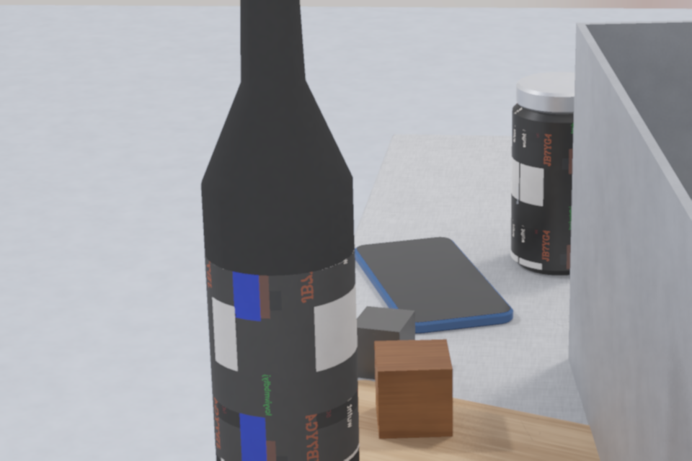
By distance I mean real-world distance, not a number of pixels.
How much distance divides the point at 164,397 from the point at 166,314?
13.99 inches

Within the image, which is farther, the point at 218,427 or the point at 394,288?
the point at 394,288

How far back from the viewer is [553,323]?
1.14 meters

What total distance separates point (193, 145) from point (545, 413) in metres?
3.14

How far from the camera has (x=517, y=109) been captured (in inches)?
47.20

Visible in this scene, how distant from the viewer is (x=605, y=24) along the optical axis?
100.2 cm

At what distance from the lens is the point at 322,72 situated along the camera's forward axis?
4.74 m

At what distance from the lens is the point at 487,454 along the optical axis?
95.5 cm

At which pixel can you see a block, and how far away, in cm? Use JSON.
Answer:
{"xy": [414, 389], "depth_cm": 96.6}

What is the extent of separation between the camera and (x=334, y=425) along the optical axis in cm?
85.1

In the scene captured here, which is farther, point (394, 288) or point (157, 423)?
point (157, 423)

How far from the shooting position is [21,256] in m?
3.39

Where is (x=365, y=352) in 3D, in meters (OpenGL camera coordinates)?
(0.012, -0.077, -1.053)

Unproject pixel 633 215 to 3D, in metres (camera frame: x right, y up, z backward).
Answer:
(0.139, 0.007, -0.813)

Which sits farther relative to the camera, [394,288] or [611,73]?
[394,288]

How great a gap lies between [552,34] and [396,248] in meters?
3.94

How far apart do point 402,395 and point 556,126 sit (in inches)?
11.43

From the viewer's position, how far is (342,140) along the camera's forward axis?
4099 mm
